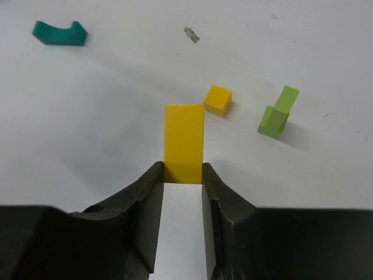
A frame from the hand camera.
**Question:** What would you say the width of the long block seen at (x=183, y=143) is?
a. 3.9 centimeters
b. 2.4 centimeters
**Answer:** b.

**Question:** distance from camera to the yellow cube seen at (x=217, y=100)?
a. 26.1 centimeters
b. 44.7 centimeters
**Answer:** a.

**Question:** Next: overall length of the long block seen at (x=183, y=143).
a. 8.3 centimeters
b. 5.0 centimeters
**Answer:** b.

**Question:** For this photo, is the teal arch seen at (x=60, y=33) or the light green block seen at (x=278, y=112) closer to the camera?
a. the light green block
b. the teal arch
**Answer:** a.

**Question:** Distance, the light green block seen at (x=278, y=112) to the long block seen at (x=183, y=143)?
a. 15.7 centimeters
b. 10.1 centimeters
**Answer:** b.

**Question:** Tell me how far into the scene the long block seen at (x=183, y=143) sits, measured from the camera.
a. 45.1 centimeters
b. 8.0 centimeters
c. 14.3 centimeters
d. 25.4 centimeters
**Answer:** c.

